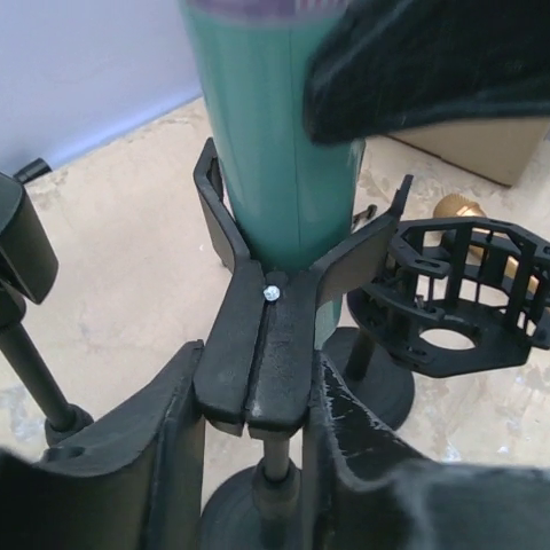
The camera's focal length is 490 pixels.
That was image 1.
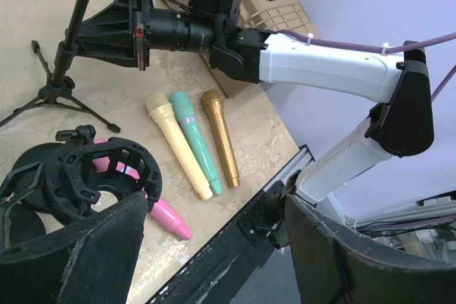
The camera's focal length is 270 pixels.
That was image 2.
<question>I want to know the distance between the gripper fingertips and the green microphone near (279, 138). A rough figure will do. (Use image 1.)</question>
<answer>Around 7 centimetres</answer>
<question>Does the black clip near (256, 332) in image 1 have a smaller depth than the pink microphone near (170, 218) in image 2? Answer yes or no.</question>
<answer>Yes</answer>
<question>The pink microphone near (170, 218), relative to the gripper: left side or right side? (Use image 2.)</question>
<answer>Left</answer>
